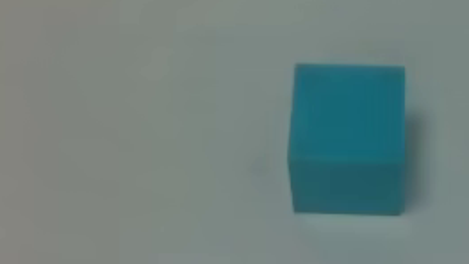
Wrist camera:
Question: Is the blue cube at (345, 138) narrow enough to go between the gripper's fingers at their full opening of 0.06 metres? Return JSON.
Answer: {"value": true}

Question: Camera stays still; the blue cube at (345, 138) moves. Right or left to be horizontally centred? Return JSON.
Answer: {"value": "left"}

